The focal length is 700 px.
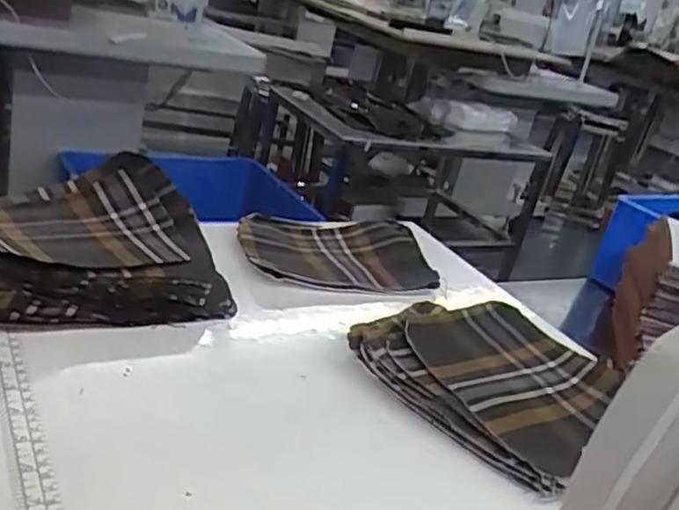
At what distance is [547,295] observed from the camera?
148.9cm

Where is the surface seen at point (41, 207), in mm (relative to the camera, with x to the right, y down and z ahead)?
(-253, -40, 595)

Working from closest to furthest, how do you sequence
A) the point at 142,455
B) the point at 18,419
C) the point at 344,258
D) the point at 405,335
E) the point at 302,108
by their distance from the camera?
the point at 18,419 < the point at 142,455 < the point at 405,335 < the point at 344,258 < the point at 302,108

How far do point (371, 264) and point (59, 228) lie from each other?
313mm

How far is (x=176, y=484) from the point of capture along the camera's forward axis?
448mm

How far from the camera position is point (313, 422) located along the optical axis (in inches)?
18.77

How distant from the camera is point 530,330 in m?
0.617

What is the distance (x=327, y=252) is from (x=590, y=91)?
84.76 inches

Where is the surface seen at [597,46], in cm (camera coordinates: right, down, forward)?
(85.6, -69.2, 232.3)

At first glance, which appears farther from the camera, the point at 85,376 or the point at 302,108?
the point at 302,108

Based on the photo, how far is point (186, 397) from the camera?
487 millimetres

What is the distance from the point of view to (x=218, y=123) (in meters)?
2.881

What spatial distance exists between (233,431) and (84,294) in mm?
144

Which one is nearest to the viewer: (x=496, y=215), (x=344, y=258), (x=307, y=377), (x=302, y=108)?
(x=307, y=377)

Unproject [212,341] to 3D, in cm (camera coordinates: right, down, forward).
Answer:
(-9.9, 6.7, 54.3)

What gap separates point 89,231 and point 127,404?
16.5cm

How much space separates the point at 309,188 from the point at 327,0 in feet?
2.105

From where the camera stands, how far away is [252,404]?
0.492 m

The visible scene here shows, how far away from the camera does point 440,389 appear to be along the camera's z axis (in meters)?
0.523

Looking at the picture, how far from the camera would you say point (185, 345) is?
1.725ft

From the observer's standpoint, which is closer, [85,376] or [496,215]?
[85,376]

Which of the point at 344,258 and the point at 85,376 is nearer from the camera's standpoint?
the point at 85,376

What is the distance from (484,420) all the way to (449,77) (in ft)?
6.225
